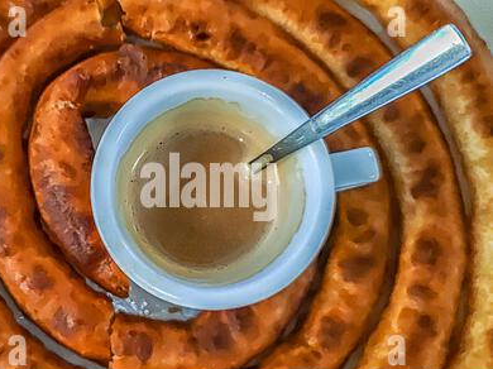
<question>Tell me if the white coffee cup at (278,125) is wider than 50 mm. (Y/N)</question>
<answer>Y</answer>
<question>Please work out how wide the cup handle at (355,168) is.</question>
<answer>Roughly 12 mm.</answer>
